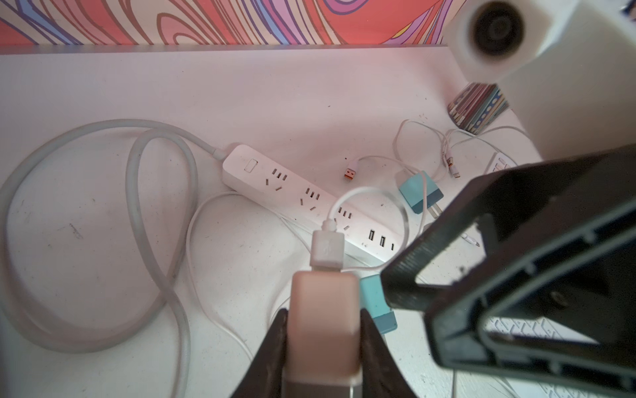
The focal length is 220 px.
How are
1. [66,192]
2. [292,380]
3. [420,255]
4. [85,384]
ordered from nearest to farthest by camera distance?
[292,380] < [420,255] < [85,384] < [66,192]

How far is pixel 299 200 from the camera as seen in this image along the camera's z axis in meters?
0.24

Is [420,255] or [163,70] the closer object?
[420,255]

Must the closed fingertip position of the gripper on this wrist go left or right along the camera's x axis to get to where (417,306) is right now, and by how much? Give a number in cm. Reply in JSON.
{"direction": "right", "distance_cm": 4.3}

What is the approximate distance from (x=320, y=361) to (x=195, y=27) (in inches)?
16.64

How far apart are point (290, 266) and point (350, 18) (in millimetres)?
458

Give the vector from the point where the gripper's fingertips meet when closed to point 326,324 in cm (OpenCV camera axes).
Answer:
(0.2, -0.7, -1.5)

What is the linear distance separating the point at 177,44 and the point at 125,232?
273mm

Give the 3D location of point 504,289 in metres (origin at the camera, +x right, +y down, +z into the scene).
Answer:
(0.056, 0.026, 0.066)

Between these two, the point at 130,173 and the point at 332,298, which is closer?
the point at 332,298

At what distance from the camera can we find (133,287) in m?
0.18

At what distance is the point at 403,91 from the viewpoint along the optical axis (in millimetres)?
433

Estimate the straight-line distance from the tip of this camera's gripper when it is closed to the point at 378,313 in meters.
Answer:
0.12

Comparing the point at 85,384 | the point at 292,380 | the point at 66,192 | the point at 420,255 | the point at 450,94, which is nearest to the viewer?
the point at 292,380

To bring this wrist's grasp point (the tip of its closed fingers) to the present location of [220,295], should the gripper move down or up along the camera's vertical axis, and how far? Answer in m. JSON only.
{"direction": "down", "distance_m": 0.034}

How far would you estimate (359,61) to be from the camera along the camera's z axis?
432 mm

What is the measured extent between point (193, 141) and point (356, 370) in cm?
26.7

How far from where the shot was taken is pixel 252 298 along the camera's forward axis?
0.680ft

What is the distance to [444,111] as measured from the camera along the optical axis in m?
0.45

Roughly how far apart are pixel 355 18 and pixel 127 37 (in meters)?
0.39

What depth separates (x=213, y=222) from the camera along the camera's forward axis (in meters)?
0.23

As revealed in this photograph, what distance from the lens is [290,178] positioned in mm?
245

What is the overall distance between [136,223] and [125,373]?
111 millimetres

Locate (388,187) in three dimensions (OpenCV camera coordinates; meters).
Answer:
(0.098, -0.011, 0.316)

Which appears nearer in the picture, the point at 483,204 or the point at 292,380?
the point at 292,380

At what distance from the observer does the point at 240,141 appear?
27.6 cm

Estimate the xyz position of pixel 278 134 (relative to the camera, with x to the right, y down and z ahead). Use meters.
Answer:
(-0.055, -0.078, 0.298)
